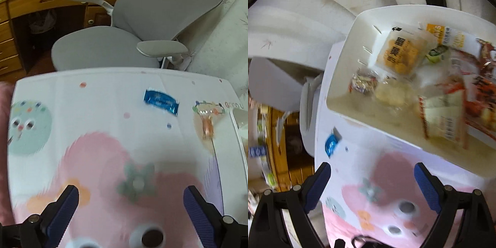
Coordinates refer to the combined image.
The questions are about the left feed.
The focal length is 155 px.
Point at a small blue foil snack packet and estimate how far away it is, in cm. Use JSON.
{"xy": [161, 100], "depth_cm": 30.5}
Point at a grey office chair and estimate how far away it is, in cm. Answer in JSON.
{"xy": [130, 34], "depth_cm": 67.8}
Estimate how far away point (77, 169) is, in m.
0.243
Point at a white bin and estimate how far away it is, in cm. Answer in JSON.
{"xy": [229, 162], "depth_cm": 27.3}
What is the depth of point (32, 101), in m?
0.257
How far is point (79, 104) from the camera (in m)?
0.279
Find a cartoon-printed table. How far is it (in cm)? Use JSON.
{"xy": [105, 107], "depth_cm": 29.0}
